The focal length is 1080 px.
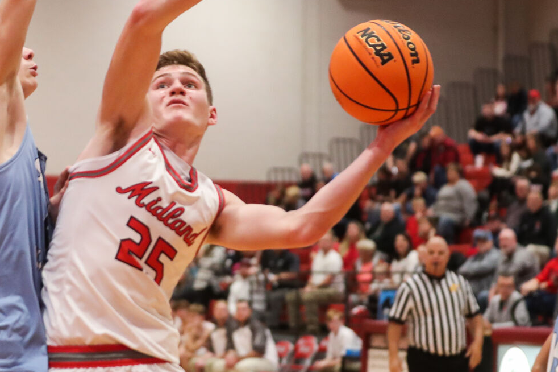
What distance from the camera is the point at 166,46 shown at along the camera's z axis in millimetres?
22224

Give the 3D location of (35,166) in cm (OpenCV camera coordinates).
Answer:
(-68, -5, 300)

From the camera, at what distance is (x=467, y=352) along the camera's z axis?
351 inches

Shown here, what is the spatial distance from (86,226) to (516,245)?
11.1m

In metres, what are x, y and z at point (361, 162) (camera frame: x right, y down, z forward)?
(0.23, -0.06, 3.03)

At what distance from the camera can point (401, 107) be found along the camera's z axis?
3144mm

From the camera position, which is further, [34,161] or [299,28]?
[299,28]

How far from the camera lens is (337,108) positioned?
75.4ft

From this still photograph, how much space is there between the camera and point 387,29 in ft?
10.9

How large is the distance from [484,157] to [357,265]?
4.49 meters

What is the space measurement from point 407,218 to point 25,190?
1468 cm

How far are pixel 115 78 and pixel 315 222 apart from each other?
0.68m

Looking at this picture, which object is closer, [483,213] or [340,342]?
[340,342]

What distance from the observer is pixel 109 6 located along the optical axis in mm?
21274

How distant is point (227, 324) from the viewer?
44.2 ft

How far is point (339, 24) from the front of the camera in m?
22.8

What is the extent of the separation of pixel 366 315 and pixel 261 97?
9.12 meters

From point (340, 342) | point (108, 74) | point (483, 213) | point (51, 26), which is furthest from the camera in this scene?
point (51, 26)

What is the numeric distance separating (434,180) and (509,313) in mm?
6471

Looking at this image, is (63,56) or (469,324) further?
(63,56)

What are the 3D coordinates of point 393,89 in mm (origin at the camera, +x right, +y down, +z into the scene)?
(323, -273, 3122)

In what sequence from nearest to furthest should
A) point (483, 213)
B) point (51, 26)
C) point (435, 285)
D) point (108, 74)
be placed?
point (108, 74) < point (435, 285) < point (483, 213) < point (51, 26)

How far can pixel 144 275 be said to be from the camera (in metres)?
2.87
